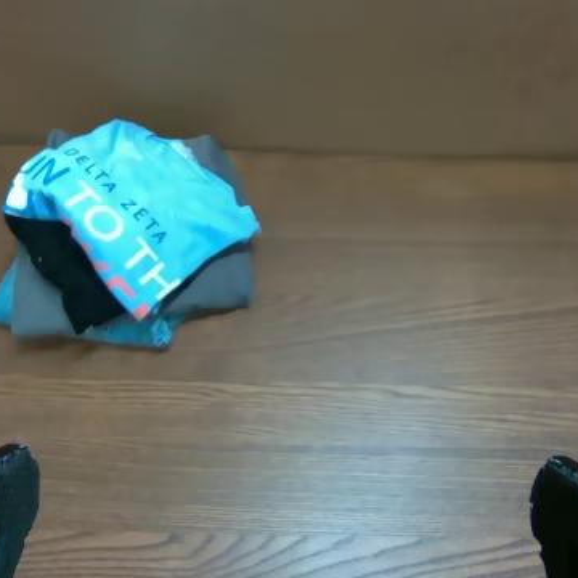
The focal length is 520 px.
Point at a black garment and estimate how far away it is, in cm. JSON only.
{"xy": [60, 262], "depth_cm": 55.2}
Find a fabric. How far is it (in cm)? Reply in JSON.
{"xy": [150, 211], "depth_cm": 56.0}
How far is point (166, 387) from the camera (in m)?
0.60
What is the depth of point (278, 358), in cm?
62.2
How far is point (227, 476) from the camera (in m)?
0.55
